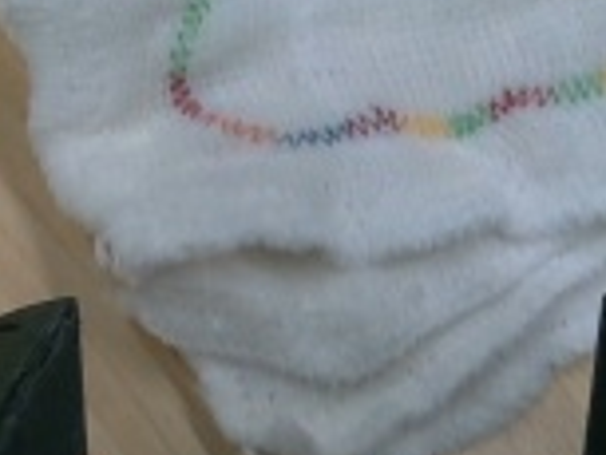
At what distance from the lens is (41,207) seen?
156 mm

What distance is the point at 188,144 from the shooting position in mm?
153

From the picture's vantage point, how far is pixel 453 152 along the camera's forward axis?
0.533 ft

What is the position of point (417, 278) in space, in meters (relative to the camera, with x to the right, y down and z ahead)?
(0.020, 0.009, 0.154)

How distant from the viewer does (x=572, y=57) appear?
0.564 feet

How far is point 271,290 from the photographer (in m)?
0.145

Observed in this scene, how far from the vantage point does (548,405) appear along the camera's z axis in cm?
16.1

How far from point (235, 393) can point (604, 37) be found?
10.0 cm

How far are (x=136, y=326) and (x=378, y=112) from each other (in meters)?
0.059

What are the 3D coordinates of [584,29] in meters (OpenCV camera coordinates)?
(0.054, -0.038, 0.174)

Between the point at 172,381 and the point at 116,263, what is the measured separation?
0.079 ft

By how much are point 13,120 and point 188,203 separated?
42 millimetres

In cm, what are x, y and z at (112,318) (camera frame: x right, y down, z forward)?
(-3.4, 1.6, 15.0)

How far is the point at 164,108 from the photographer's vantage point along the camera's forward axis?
15.6 cm

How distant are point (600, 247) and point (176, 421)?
8.7 cm

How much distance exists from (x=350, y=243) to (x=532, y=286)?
39 millimetres

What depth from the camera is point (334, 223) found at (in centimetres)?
14.9

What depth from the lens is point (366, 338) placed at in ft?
0.488
